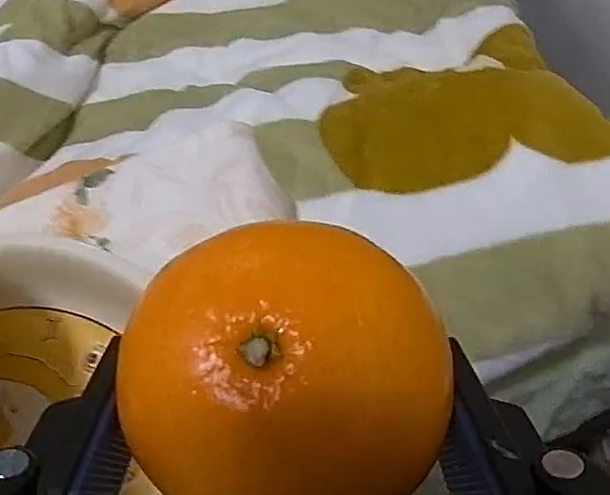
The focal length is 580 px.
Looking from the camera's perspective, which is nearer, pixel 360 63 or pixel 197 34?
pixel 360 63

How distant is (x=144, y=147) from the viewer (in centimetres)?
47.3

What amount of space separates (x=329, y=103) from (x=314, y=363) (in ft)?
1.294

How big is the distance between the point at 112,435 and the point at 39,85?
53.0 centimetres

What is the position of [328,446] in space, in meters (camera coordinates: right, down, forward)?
(0.003, 0.028, 0.079)

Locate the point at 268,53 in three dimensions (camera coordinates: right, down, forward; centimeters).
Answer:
(-3.7, -20.0, 57.4)

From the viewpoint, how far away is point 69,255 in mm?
200

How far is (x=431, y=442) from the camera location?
0.088 metres

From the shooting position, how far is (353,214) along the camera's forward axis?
384 millimetres

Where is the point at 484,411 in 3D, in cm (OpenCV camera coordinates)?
(3.0, 2.8, 9.1)

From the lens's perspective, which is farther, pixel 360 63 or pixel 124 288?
pixel 360 63

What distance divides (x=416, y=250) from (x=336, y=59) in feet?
0.866

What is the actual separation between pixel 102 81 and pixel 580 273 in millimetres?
509

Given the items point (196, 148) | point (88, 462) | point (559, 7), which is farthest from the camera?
point (559, 7)

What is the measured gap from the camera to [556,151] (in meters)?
0.355

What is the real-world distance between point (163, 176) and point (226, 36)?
16.06 inches

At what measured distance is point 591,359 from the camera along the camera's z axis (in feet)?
1.452

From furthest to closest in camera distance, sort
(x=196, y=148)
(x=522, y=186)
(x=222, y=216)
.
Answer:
1. (x=522, y=186)
2. (x=196, y=148)
3. (x=222, y=216)

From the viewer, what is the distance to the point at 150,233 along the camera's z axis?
0.789 feet

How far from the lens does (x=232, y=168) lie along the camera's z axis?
0.806 feet

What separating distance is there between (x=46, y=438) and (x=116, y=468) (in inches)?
0.63

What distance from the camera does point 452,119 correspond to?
38.9 cm

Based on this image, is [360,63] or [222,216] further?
[360,63]
